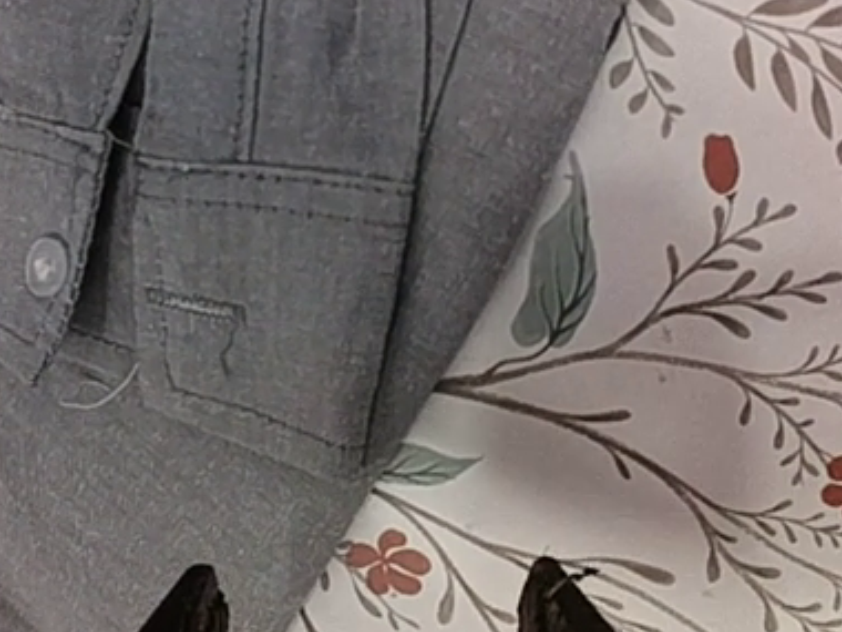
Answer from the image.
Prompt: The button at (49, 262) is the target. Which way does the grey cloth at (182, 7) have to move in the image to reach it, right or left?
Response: Left.

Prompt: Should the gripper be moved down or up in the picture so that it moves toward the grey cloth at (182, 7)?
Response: Up.

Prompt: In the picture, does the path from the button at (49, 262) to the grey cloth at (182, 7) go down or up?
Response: Up.

